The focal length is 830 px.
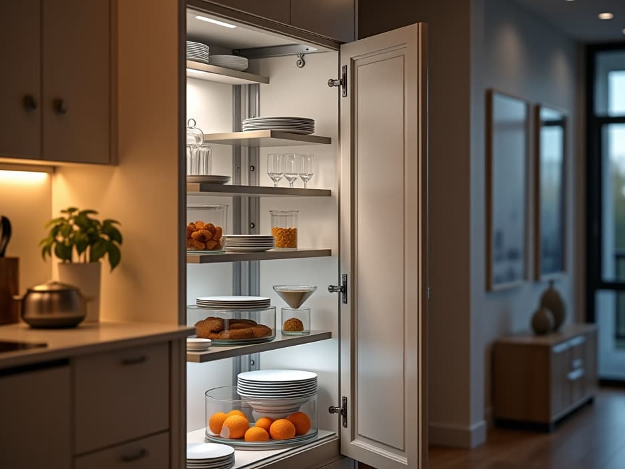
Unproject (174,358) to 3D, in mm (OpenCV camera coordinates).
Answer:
(-422, 378, 2530)

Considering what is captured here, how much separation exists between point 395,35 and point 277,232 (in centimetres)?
90

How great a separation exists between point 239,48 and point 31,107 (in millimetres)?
1353

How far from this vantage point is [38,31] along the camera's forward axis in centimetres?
246

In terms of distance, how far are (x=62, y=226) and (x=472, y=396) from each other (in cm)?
308

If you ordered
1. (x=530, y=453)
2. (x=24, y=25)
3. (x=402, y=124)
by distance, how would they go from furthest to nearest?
1. (x=530, y=453)
2. (x=402, y=124)
3. (x=24, y=25)

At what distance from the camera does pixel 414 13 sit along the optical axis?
5057 millimetres

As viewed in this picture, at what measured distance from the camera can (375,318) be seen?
10.7 feet

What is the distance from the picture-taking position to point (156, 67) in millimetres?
2652

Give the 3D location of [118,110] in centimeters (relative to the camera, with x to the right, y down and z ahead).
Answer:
(-65, -41, 276)

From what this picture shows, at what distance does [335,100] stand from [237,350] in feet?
3.67

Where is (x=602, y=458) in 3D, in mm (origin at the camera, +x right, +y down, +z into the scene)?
(1629, 1253, 4643)

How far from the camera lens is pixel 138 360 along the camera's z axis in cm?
237

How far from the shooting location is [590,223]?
23.5ft

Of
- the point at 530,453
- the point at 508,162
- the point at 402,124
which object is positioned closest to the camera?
the point at 402,124

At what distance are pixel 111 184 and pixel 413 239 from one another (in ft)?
3.66

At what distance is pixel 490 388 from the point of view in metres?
5.43

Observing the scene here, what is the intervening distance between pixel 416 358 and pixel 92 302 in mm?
1211

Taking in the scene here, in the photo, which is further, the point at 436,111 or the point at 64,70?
the point at 436,111

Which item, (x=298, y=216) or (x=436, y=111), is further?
(x=436, y=111)

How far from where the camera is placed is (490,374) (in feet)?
17.8

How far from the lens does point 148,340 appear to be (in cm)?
238
